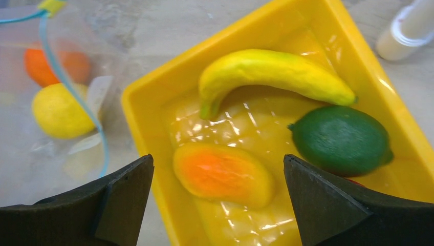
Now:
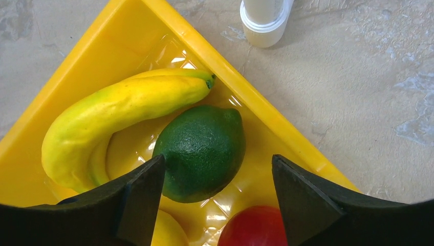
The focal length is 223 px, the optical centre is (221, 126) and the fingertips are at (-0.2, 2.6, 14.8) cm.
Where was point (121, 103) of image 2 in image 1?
[297, 72]
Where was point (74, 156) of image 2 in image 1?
[232, 82]
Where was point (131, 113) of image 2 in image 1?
[298, 82]
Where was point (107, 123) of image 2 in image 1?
[277, 78]
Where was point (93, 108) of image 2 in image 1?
[277, 63]
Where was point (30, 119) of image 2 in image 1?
[208, 46]
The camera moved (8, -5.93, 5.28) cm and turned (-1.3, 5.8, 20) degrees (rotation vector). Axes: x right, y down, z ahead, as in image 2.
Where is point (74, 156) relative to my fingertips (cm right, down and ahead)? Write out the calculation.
In image 1: (232, 82)
Lens distortion: small
With the camera's turn undone = (232, 82) rotated by (1.3, -5.8, -20) degrees = (193, 79)
Parallax in x = 193 - 74 = 119 px
Pixels from centre = 193 - 221 = -28 px
Depth = (focal length × move right - pixels from centre × move ahead) / parallax = (223 × 8 - (-28) × 5.28) / 119 = (1784 - (-147.84)) / 119 = 1931.84 / 119 = 16.2 cm
Right of the camera = (x - centre x) × depth / focal length = (74 - 221) × 16.2 / 223 = -10.7 cm
Down from the camera = (y - centre y) × depth / focal length = (156 - 126) × 16.2 / 223 = 2.2 cm
Offset = (right, down, depth) - fingertips = (-10.7, 2.2, 16.2) - (-0.2, 2.6, 14.8) = (-10.5, -0.4, 1.4) cm
Between the fingers? no
